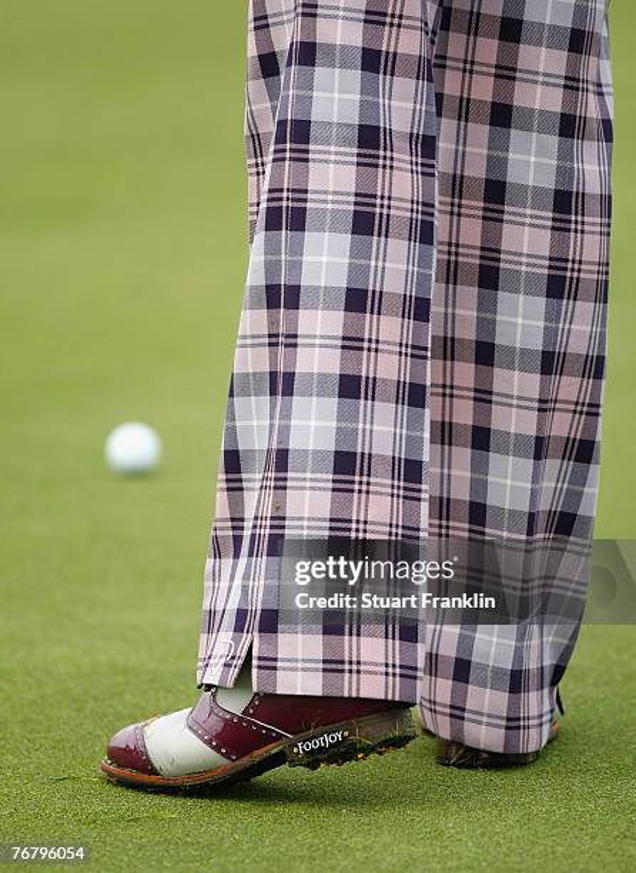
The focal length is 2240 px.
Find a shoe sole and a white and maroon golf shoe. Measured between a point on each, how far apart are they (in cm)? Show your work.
Shoe sole: at (288, 752), depth ≈ 204.4 cm
White and maroon golf shoe: at (253, 738), depth ≈ 205.5 cm
Offset in the image plane ≈ 3.5 cm
Depth offset = 205.5 - 204.4 = 1.1 cm
Total distance = sqrt(offset in the image plane^2 + depth offset^2) = sqrt(3.5^2 + 1.1^2) = 3.7 cm
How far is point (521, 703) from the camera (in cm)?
225.1
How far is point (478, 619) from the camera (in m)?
2.272
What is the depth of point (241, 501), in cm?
212.5
